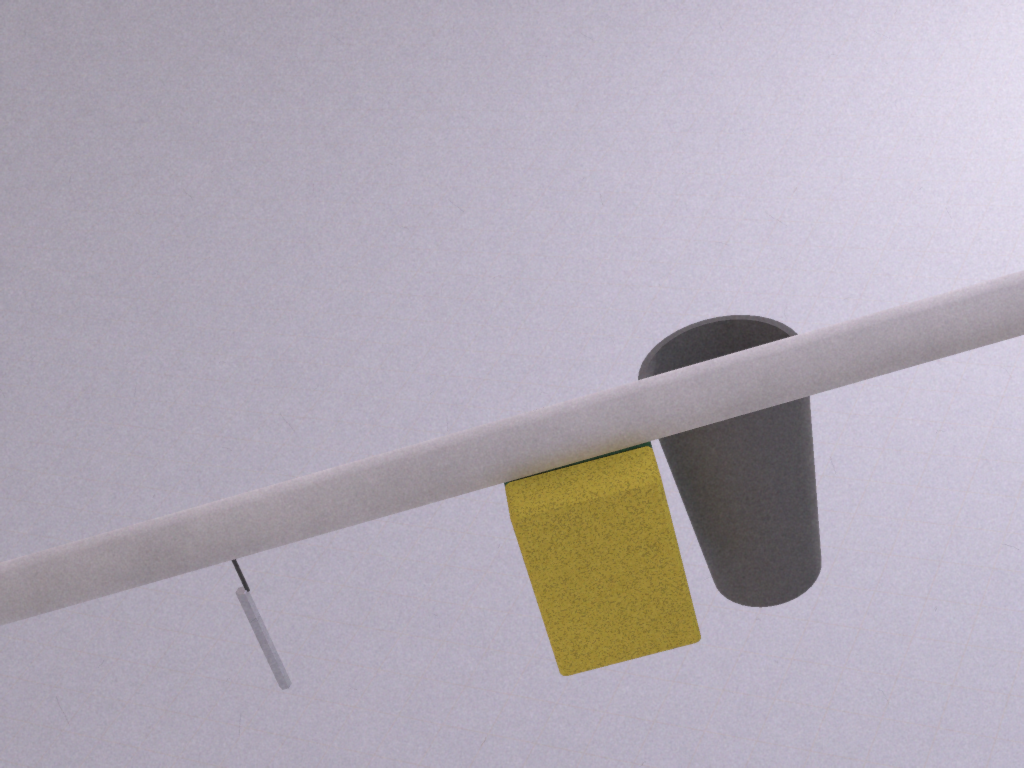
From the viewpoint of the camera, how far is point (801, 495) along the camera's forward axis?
2.325 ft

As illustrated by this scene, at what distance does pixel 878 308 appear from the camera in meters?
1.346

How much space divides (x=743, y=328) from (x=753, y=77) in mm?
997

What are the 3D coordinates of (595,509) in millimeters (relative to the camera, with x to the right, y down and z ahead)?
(31, 46, 659)

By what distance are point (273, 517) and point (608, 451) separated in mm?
126

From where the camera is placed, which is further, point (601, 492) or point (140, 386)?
point (140, 386)

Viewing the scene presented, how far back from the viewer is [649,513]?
2.174 feet

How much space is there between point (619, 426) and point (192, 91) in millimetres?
1388

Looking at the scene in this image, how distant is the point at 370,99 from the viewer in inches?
72.02

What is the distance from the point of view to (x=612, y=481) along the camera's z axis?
2.158 ft

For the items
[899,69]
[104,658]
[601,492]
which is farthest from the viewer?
[899,69]

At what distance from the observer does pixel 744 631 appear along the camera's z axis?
1.119m

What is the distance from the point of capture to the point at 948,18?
65.63 inches

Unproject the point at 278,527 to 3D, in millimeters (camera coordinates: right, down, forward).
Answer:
(-86, 53, 664)

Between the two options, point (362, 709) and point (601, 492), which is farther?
point (362, 709)

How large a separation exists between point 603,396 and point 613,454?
2.4 cm

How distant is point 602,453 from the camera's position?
668mm
